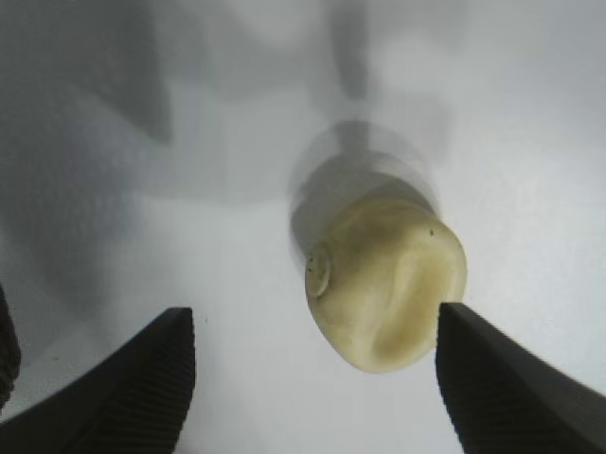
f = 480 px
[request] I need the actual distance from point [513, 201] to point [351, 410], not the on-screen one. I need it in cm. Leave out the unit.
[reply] 12.0
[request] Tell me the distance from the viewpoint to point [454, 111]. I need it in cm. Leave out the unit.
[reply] 17.8
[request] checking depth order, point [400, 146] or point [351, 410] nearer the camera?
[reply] point [400, 146]
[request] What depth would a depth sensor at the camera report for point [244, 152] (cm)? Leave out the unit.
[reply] 19.3
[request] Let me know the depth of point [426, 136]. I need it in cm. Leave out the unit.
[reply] 18.2
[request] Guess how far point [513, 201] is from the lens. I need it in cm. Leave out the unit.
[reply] 18.6
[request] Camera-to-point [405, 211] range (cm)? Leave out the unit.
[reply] 16.7
